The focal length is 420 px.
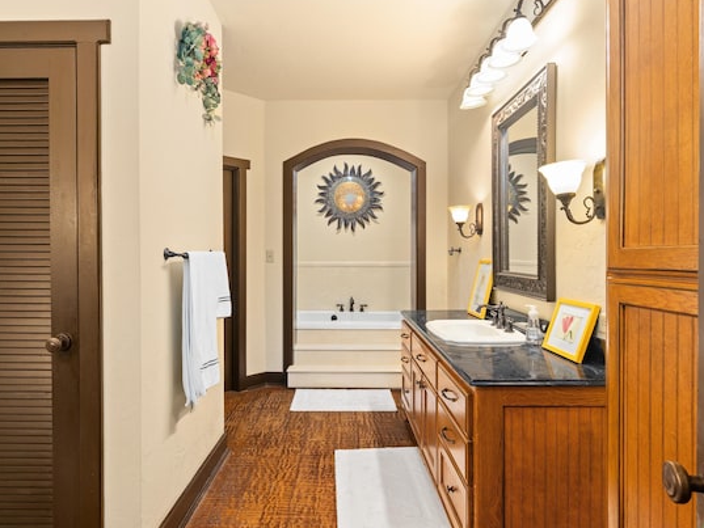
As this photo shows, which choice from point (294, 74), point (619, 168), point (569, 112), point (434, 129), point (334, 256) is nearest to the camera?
point (619, 168)

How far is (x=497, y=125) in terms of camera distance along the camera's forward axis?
277cm

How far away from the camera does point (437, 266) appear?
4131 mm

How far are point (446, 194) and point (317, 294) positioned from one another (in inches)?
90.8

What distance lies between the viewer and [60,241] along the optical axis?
157 cm

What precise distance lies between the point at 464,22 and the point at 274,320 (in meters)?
2.86

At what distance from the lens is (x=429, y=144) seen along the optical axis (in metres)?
4.09

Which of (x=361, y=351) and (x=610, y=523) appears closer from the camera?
(x=610, y=523)

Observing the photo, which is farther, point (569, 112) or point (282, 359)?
point (282, 359)

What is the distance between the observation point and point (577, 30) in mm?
1898

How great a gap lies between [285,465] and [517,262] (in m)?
1.83

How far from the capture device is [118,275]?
1.59 meters

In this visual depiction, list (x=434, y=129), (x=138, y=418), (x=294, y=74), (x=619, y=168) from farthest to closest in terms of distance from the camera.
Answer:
(x=434, y=129)
(x=294, y=74)
(x=138, y=418)
(x=619, y=168)

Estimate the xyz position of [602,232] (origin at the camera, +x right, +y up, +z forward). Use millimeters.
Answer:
(994, 126, 1743)

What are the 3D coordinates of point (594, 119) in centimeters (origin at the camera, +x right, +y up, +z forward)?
(98, 59, 178)

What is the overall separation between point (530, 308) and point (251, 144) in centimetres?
289

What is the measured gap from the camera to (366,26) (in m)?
2.76

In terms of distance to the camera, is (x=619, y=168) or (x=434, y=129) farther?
(x=434, y=129)

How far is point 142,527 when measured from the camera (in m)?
1.61

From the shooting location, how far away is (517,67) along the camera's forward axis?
2.54m

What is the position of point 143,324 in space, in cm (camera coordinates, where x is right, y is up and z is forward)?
(-81, -24, 162)

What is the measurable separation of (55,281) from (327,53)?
2439 millimetres

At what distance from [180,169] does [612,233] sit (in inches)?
69.0
